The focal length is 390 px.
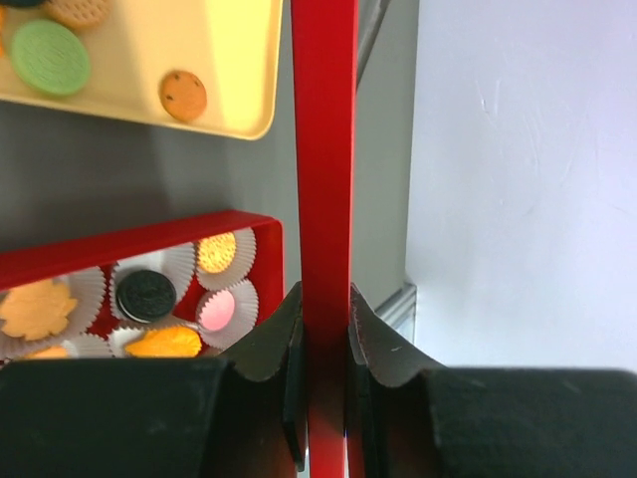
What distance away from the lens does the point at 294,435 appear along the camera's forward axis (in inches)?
3.17

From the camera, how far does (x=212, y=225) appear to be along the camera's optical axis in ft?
1.13

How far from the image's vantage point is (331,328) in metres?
0.10

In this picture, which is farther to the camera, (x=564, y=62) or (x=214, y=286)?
(x=564, y=62)

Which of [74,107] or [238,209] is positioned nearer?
[74,107]

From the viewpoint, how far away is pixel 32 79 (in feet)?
0.79

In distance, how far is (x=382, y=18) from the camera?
1.898ft

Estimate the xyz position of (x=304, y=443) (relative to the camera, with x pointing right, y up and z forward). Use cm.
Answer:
(-0.6, -5.8, 11.0)

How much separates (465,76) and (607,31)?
0.21 m

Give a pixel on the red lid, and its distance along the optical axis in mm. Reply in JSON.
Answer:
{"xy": [323, 149], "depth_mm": 78}

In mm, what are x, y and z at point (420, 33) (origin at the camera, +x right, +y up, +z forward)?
(183, 389, 727)

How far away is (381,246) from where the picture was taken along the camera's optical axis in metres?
0.72

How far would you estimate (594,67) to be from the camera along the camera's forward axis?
0.60 meters

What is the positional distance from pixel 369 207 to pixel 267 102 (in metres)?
0.30

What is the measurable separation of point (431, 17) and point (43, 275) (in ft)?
2.44

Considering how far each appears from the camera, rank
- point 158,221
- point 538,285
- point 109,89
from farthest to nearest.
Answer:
point 538,285, point 158,221, point 109,89

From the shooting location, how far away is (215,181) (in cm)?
38.6

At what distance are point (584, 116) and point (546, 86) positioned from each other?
7.7 cm
